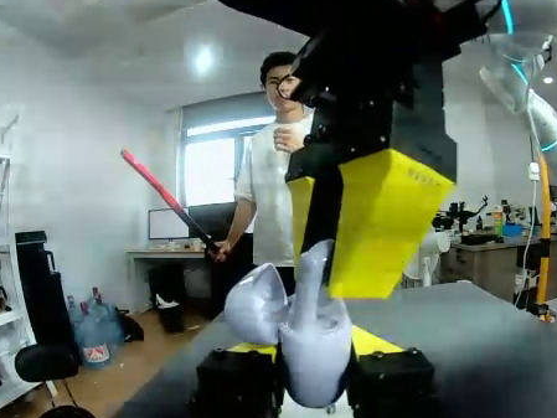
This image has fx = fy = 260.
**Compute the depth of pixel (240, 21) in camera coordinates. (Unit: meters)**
1.90 m.

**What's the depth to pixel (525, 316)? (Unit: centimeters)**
30 cm.

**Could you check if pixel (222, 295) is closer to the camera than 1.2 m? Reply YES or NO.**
NO.

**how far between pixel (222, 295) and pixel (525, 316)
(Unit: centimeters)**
180 cm.

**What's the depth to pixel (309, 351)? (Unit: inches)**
3 in.

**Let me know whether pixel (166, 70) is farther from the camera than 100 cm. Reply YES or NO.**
YES.

